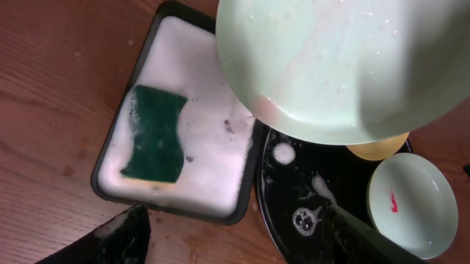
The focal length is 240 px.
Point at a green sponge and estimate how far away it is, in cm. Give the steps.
Position in the image: (156, 132)
Edge pixels: (150, 180), (163, 90)
Size in the image = sqrt((163 - 150)^2 + (180 - 90)^2) = 91 px
Physical size: about 11.3 cm
Distance = focal length * physical size / size in the image = 240 * 11.3 / 91 = 29.8 cm
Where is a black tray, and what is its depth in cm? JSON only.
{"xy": [294, 191], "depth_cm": 38.3}
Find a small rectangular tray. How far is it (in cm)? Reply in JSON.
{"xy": [110, 182], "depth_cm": 27.7}
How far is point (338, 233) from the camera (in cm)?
8.3
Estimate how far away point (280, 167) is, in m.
0.38
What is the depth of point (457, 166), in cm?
55.5
